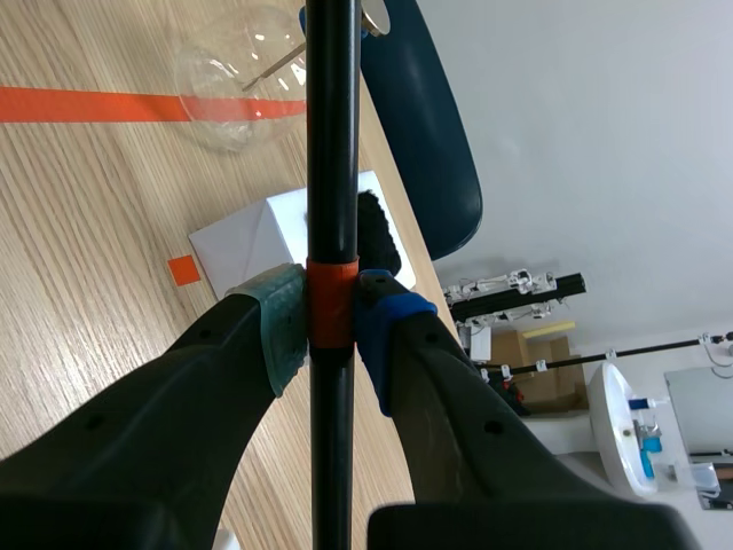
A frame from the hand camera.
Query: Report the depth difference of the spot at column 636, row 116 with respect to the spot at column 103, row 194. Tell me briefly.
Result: The spot at column 636, row 116 sits 1067 millimetres further back.
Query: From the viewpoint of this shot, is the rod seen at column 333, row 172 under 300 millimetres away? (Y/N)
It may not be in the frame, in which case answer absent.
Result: Y
